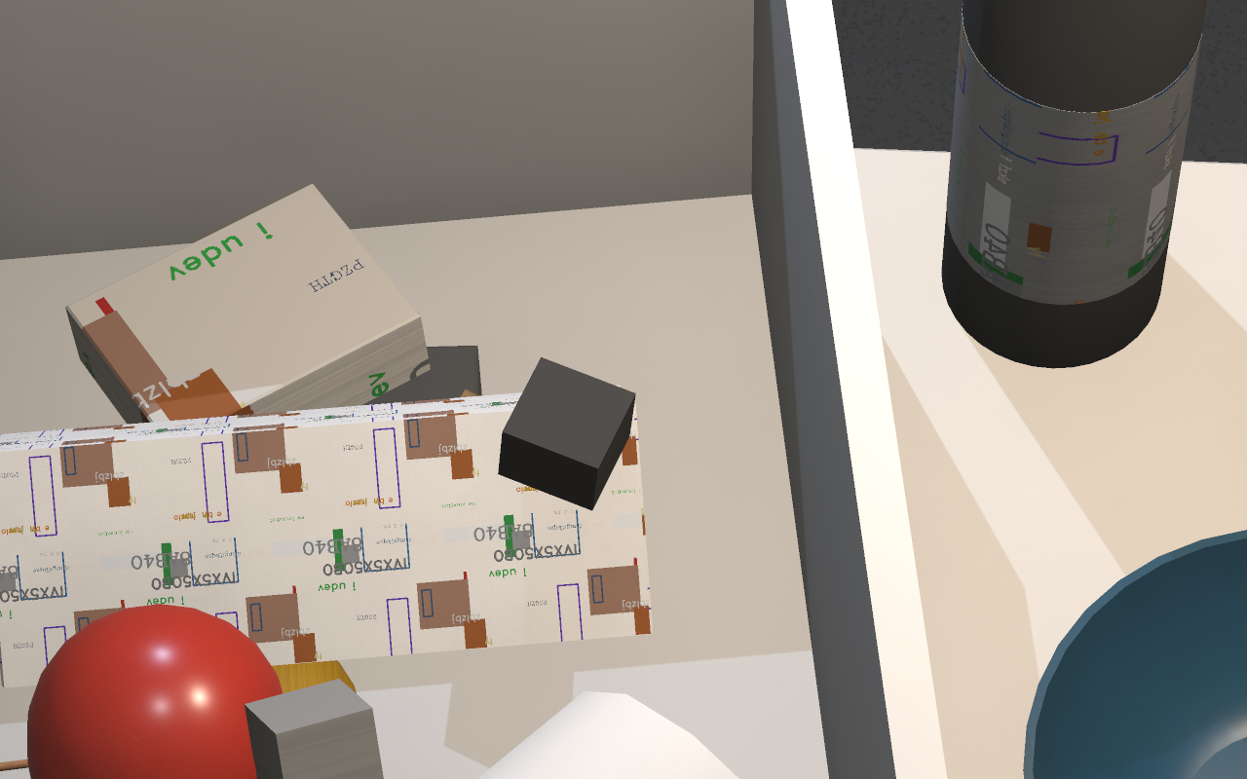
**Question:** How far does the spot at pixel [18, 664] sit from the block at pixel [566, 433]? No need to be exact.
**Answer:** about 0.2 meters

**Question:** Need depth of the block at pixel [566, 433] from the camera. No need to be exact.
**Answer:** about 1.3 meters

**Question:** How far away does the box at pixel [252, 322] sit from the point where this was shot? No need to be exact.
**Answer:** about 1.4 meters

